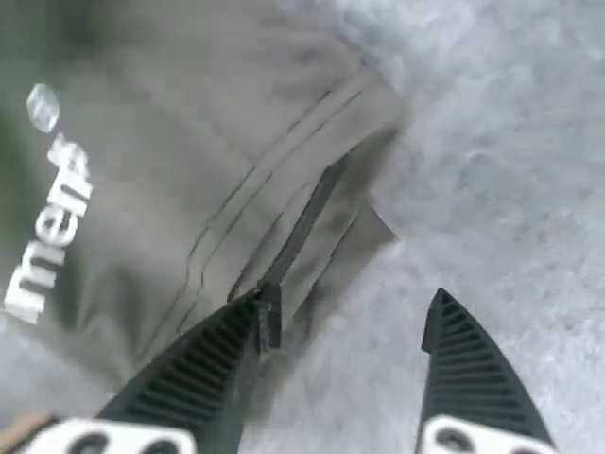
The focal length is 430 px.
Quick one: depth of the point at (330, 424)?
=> Roughly 21.9 centimeters.
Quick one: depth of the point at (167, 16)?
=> Roughly 15.1 centimeters.
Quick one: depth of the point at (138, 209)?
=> Roughly 17.1 centimeters.
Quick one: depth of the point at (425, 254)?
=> Roughly 18.9 centimeters.
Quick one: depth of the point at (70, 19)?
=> Roughly 14.9 centimeters.
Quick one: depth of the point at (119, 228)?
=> Roughly 17.2 centimeters.
